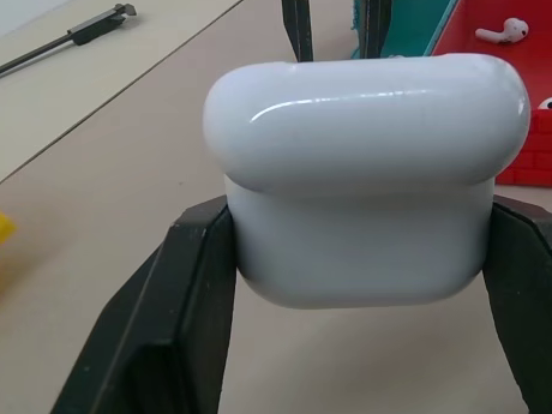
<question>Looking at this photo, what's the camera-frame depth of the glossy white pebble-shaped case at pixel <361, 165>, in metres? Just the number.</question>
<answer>0.070</answer>
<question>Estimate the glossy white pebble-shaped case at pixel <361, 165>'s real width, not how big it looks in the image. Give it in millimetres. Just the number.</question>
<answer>45</answer>
